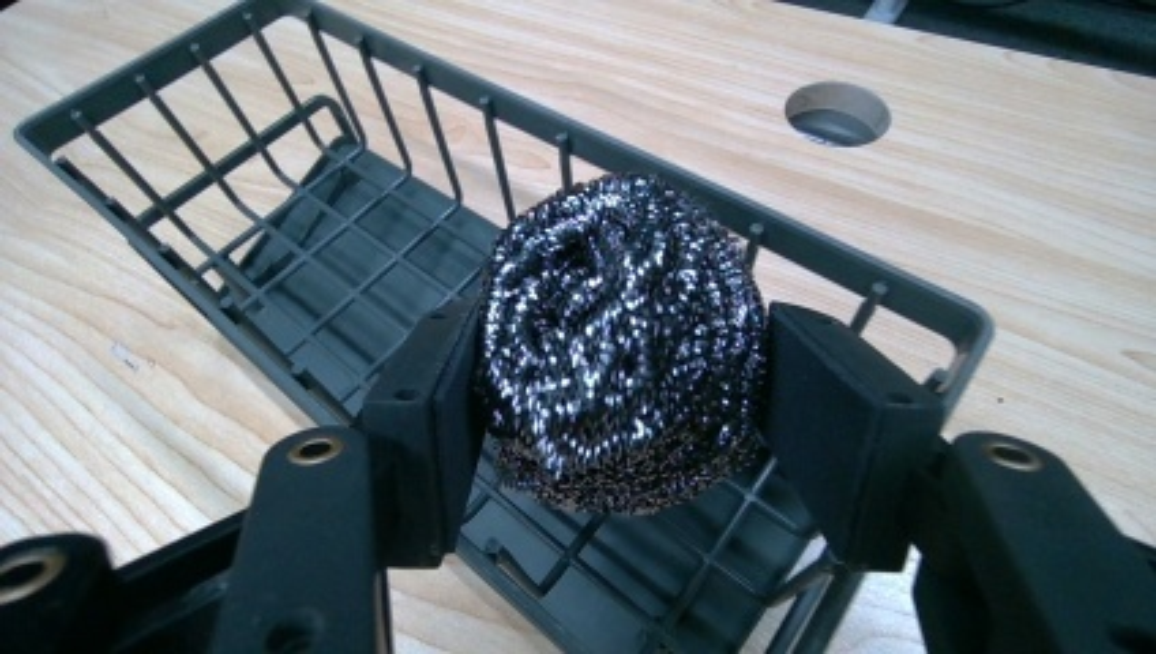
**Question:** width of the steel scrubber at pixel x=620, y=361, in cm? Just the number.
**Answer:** 4.5

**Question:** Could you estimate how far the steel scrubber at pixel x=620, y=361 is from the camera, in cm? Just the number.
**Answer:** 8.7

